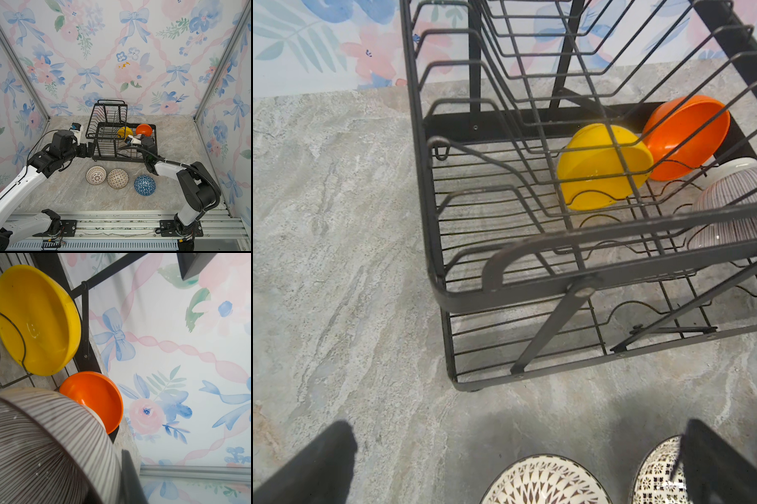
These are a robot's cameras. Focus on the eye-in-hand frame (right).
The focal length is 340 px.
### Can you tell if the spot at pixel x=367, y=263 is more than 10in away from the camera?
Yes.

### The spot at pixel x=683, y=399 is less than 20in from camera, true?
Yes.

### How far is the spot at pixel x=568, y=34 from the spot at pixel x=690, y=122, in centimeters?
~19.4cm.

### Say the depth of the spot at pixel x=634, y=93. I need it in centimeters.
~54.3cm.

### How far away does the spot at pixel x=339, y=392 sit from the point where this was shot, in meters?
~0.326m.

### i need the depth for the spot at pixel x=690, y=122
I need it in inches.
~16.0in.

